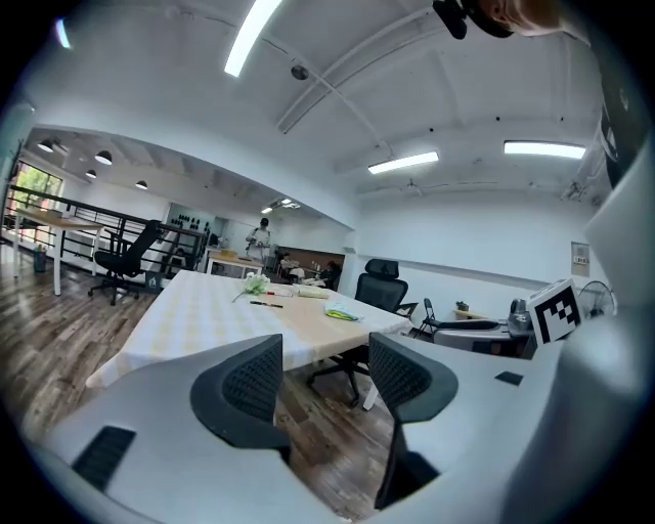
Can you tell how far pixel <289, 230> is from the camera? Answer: 6.22 m.
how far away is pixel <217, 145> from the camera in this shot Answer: 2.06 m.
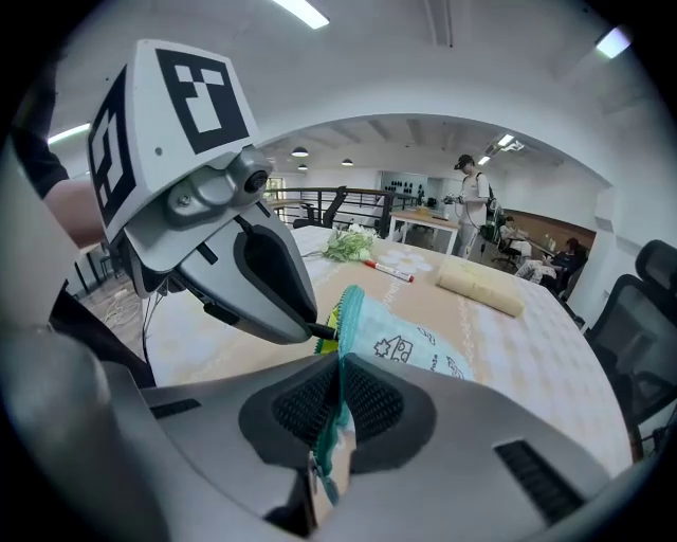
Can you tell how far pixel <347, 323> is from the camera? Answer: 0.13 m.
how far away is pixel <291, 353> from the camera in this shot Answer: 0.22 m.
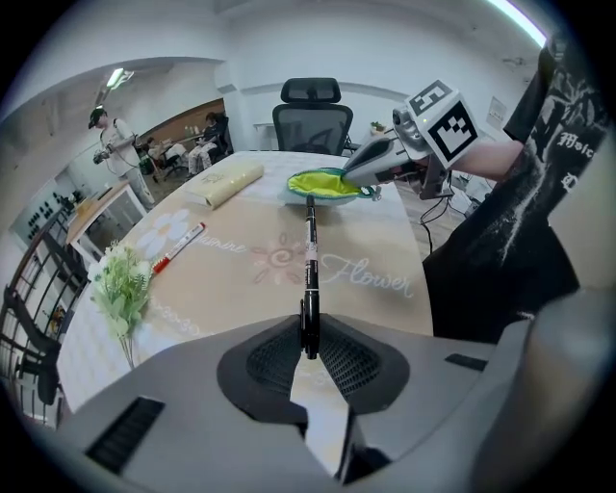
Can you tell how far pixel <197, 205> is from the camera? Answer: 0.36 m.
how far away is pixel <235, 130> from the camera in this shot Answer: 2.63 m.
